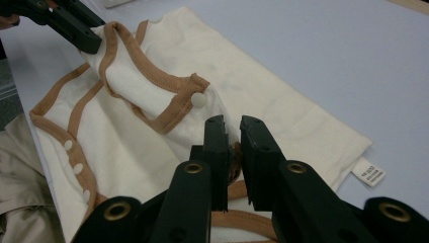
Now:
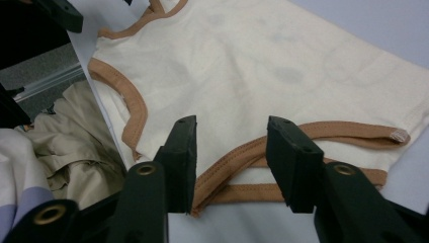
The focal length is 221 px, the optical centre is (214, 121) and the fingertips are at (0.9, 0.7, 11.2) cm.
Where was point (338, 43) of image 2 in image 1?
[277, 94]
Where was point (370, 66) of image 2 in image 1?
[303, 119]
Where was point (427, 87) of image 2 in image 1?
[345, 143]
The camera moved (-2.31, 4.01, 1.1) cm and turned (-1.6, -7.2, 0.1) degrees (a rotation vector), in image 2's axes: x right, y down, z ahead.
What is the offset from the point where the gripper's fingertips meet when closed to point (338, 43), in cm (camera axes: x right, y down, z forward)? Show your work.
Same point in image 1: (277, 94)
Lens distortion: small
Without the rotation = (277, 94) rotated by (1.6, 7.2, -0.1) degrees = (309, 86)
Disparity in y = 86 − 43 = 43 px
Pixels from centre = 86 − 121 = -35 px
Depth = (focal length × move down − pixels from centre × move ahead) ÷ disparity = (221 × 4.01 − (-35) × 1.1) ÷ 43 = (886.21 − (-38.5)) ÷ 43 = 924.71 ÷ 43 = 21.5 cm
Right of the camera ≈ 12.2 cm
Down from the camera ≈ -7.7 cm
Offset = (right, down, depth) − fingertips = (12.2, -7.7, 21.5) − (0.9, 0.7, 11.2) = (11.3, -8.4, 10.3) cm
Between the fingers? no
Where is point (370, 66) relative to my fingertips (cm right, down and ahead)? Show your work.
Same point in image 1: (303, 119)
Lens distortion: small
Without the rotation = (303, 119) rotated by (1.6, 7.2, -0.1) degrees = (337, 112)
Disparity in y = 112 − 66 = 46 px
Pixels from centre = 112 − 121 = -9 px
Depth = (focal length × move down − pixels from centre × move ahead) ÷ disparity = (221 × 4.01 − (-9) × 1.1) ÷ 46 = (886.21 − (-9.9)) ÷ 46 = 896.11 ÷ 46 = 19.5 cm
Right of the camera ≈ 14.0 cm
Down from the camera ≈ -4.9 cm
Offset = (right, down, depth) − fingertips = (14.0, -4.9, 19.5) − (0.9, 0.7, 11.2) = (13.1, -5.6, 8.3) cm
Between the fingers? no
